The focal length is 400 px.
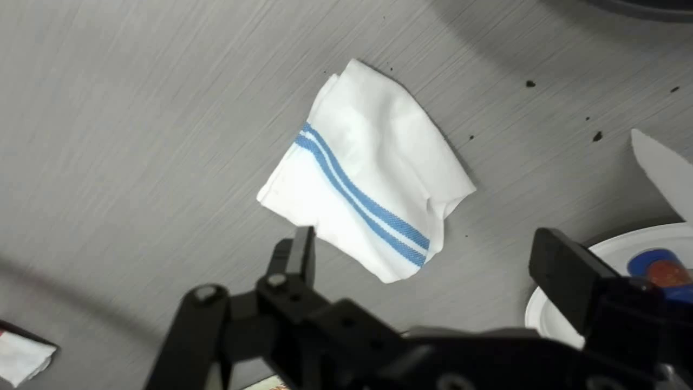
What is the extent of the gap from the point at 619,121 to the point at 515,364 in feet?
0.966

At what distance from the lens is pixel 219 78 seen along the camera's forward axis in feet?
1.039

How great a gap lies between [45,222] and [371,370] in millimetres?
489

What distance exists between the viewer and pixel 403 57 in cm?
29.5

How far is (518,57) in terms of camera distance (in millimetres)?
286

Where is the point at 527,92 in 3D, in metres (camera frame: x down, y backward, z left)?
(-0.078, -0.300, -0.136)

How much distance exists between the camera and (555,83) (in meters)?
0.294

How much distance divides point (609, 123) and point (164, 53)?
350 mm

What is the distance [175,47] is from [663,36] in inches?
13.68

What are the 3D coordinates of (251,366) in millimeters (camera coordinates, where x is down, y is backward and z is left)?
(251, -587, 142)

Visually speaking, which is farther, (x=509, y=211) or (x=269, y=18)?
(x=509, y=211)

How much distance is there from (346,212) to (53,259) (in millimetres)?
366

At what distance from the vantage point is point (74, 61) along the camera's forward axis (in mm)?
321

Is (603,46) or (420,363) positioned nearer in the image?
(420,363)

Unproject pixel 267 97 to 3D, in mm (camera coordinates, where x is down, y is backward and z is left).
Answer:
(-81, -324, 65)

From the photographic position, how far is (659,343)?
0.293 ft

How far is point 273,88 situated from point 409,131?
0.380ft

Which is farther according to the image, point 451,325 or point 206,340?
point 451,325

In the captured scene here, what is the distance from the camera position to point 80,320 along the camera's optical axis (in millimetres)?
548

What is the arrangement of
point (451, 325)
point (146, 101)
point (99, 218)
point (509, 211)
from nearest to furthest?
point (146, 101) → point (509, 211) → point (99, 218) → point (451, 325)

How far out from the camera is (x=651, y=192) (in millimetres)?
340

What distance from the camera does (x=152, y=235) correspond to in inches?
16.97

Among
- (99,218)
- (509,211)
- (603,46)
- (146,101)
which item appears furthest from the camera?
(99,218)
